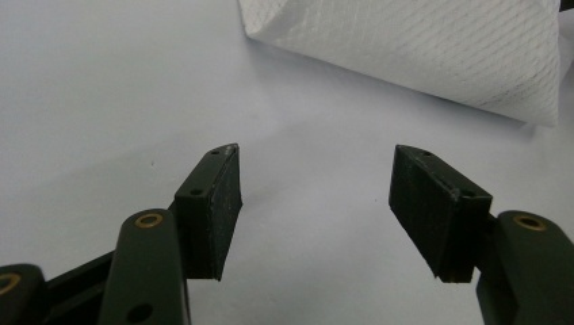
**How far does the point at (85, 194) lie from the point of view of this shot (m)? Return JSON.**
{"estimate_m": 0.127}

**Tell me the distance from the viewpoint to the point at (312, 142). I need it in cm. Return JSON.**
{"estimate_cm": 16.5}

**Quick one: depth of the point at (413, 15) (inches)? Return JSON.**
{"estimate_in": 6.4}

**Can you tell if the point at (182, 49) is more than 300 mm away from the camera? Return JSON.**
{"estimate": false}

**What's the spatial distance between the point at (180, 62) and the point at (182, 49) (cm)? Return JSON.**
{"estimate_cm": 0.9}

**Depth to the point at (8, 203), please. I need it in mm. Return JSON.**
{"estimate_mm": 118}

